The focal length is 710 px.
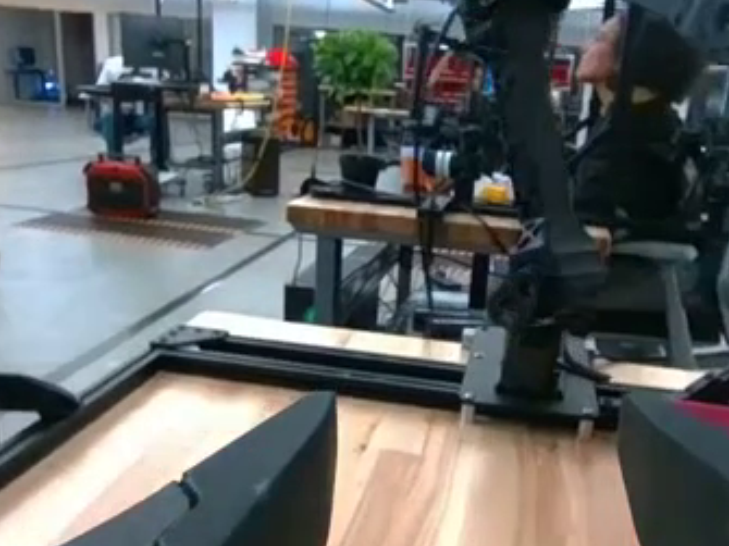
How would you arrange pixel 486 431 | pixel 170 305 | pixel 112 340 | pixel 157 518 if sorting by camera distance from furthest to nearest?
1. pixel 170 305
2. pixel 112 340
3. pixel 486 431
4. pixel 157 518

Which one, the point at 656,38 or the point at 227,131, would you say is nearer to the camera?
the point at 656,38

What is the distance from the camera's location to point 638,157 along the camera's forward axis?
60.9 centimetres

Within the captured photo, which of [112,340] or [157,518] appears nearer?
[157,518]

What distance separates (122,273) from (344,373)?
3.64m

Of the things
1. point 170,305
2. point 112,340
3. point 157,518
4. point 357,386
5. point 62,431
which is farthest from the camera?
point 170,305

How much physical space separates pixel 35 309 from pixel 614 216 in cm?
333.3

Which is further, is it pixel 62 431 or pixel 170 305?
pixel 170 305

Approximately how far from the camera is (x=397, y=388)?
68.8 centimetres

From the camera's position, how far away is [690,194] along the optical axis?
2.000 feet

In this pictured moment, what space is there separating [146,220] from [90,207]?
1.514 feet

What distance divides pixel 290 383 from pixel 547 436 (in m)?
0.26

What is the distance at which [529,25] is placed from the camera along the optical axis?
0.59 metres

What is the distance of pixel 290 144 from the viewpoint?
18.093 feet

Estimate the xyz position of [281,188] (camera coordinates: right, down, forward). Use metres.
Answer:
(-0.629, -0.653, 5.597)

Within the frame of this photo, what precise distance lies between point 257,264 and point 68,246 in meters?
1.27

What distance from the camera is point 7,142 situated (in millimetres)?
5553

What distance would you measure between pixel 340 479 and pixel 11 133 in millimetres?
5828

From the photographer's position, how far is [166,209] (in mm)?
5458

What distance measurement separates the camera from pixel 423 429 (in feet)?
2.08

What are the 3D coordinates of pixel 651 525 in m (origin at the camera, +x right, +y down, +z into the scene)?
(0.039, 0.034, 0.090)

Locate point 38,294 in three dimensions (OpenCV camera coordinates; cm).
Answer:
(-162.0, 11.4, 366.0)

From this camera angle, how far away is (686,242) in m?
0.61
